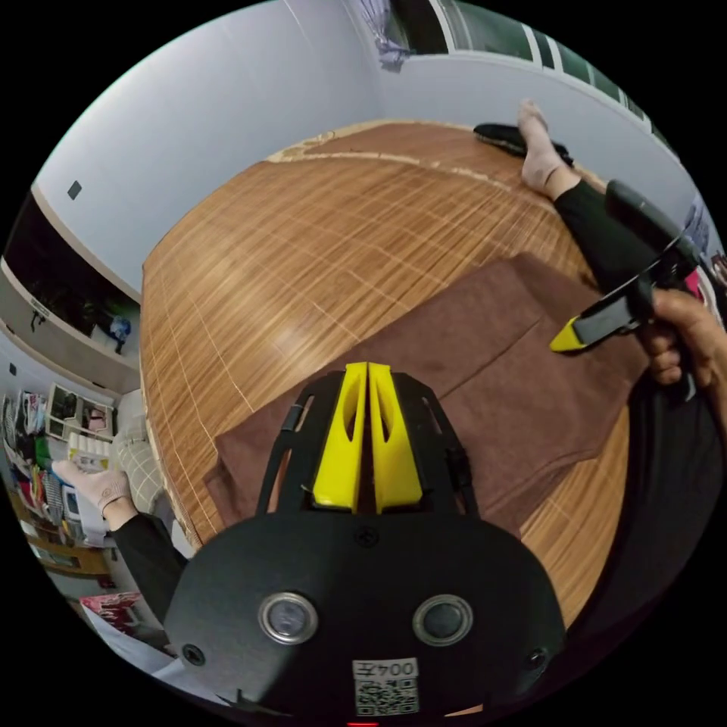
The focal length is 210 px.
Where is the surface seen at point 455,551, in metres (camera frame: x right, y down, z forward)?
(0.023, 0.047, 0.041)

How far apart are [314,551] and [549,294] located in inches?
12.39

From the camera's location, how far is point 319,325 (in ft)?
0.845

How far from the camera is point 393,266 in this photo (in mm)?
271

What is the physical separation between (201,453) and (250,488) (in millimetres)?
110

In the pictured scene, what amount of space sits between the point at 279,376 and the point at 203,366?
0.151 meters

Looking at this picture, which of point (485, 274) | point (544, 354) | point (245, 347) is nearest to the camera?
point (544, 354)

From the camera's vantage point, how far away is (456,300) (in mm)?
208

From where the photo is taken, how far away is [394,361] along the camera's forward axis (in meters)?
0.198

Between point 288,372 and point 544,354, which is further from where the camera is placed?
point 288,372

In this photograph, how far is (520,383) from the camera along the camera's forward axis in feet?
0.560

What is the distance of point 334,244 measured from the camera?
312 millimetres

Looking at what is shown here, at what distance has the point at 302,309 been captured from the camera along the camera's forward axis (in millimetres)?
271

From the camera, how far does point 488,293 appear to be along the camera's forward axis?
0.670 feet

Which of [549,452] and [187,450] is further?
[187,450]

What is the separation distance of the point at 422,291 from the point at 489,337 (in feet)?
0.335

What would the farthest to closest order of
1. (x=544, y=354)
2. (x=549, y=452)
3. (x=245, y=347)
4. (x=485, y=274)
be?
(x=245, y=347) → (x=485, y=274) → (x=544, y=354) → (x=549, y=452)

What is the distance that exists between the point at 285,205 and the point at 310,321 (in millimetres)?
397

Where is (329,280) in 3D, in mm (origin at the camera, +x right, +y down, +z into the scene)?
(-52, -126, 282)

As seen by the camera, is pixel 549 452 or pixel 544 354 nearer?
pixel 549 452

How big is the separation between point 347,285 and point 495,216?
0.297m

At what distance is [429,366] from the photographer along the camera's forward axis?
19.1 centimetres

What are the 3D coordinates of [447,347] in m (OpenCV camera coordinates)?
(0.078, -0.022, 0.194)
